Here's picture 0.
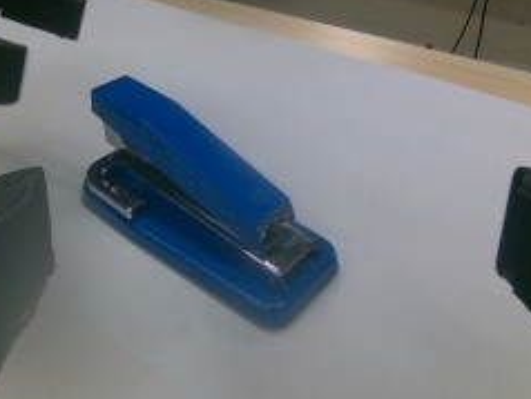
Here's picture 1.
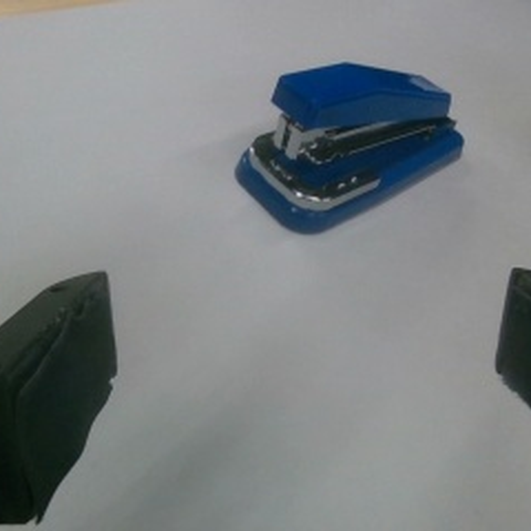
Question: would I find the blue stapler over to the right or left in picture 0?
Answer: Left.

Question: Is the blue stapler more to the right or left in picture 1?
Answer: Right.

